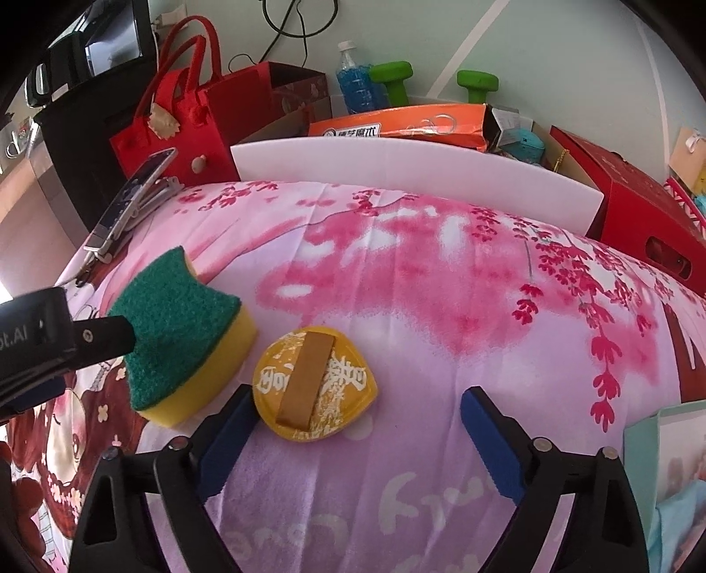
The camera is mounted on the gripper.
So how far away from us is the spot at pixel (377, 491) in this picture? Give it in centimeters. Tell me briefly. It's 9.2 centimetres away.
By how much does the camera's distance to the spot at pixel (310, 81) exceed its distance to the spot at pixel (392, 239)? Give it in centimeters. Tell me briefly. Roughly 17.9 centimetres farther from the camera.
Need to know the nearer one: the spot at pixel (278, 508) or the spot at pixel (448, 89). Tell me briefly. The spot at pixel (278, 508) is closest.
